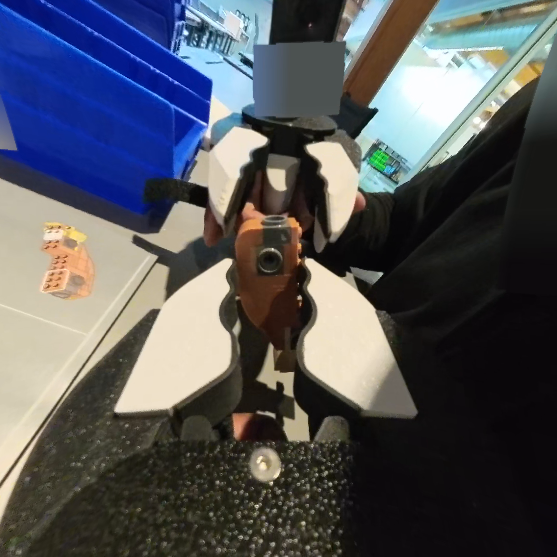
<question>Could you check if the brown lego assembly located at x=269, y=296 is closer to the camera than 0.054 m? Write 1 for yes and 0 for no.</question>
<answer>0</answer>
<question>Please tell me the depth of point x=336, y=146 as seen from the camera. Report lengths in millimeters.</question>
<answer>183 mm.</answer>
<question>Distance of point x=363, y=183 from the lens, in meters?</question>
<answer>4.370 m.</answer>
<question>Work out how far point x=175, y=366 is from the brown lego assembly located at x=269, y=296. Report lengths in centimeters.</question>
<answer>6.8 cm.</answer>
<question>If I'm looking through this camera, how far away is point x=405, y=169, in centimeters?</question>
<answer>391.4 cm.</answer>
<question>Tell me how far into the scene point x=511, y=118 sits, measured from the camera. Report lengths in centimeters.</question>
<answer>26.9 cm.</answer>
